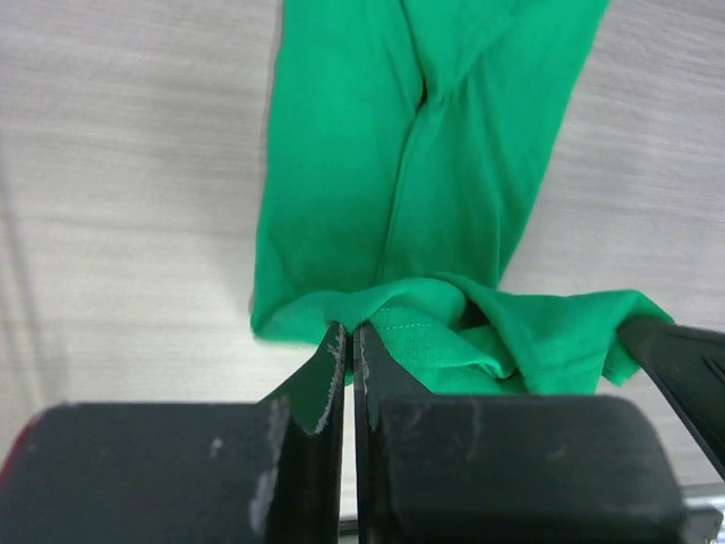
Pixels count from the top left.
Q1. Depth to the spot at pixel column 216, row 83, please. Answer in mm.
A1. 268

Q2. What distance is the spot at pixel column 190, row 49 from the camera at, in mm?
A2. 260

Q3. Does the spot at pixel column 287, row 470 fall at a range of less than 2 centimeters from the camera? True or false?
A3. false

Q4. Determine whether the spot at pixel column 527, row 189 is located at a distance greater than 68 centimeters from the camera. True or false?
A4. false

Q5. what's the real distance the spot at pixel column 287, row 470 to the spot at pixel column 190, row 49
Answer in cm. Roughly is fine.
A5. 28

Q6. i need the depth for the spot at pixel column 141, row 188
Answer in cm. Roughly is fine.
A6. 27

